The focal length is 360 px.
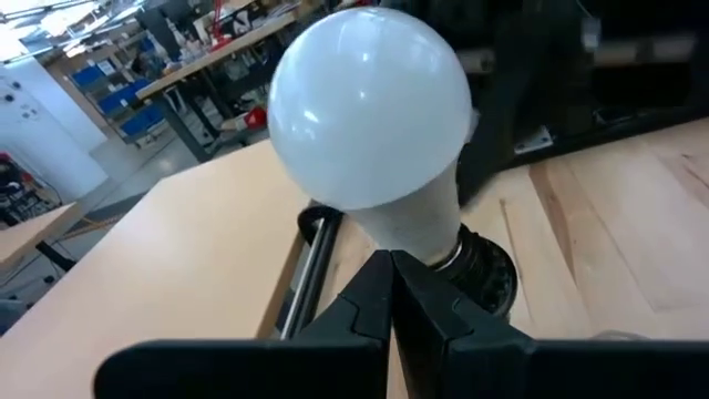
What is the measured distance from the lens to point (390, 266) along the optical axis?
91 millimetres

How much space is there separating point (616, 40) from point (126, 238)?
3.423ft

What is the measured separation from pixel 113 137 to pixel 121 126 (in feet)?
0.654

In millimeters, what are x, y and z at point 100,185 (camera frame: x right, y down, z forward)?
(-3201, -213, 4419)

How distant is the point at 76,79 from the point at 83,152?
132.5 cm

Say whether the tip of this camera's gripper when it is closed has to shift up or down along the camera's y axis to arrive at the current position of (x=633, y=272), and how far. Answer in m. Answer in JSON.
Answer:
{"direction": "down", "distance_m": 0.043}

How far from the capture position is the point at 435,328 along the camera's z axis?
0.207 feet

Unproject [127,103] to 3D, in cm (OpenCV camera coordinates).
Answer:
(-334.1, -144.1, 516.9)

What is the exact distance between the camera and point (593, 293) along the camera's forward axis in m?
0.318

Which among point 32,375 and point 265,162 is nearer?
point 32,375

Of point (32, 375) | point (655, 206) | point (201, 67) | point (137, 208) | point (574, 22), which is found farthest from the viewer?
point (201, 67)

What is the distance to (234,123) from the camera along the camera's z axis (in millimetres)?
2848

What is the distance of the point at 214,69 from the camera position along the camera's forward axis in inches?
108.64

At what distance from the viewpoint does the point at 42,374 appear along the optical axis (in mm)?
584

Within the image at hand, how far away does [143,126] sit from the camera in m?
5.220

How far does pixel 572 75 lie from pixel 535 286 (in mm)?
247

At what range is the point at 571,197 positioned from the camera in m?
0.412

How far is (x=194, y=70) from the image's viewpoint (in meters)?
2.105

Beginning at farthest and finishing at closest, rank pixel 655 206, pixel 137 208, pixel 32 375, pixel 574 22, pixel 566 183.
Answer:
1. pixel 137 208
2. pixel 32 375
3. pixel 566 183
4. pixel 655 206
5. pixel 574 22

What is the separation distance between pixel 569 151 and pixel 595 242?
6.40 inches

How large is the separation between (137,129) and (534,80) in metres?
6.092

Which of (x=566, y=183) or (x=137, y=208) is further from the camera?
(x=137, y=208)

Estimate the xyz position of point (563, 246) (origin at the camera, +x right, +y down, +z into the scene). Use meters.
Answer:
(0.212, 0.045, 0.367)

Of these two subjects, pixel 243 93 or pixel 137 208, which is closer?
pixel 137 208

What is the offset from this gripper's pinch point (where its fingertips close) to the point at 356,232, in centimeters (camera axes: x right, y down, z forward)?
(-1.2, 2.5, 42.8)

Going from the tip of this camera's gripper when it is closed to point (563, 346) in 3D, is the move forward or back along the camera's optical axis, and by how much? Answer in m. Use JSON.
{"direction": "back", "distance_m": 0.075}

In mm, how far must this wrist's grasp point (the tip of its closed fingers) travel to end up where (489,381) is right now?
65
